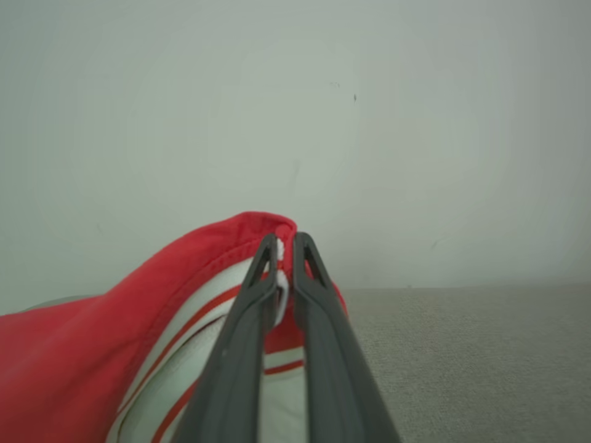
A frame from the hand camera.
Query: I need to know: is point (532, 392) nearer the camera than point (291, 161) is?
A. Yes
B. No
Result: A.
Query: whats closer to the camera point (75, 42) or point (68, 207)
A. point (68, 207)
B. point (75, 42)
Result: B.
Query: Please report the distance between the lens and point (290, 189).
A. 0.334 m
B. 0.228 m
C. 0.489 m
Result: C.
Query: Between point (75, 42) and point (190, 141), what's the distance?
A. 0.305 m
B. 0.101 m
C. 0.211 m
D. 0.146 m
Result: C.
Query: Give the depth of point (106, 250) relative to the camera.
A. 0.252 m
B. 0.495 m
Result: B.
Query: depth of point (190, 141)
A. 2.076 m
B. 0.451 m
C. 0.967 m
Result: B.
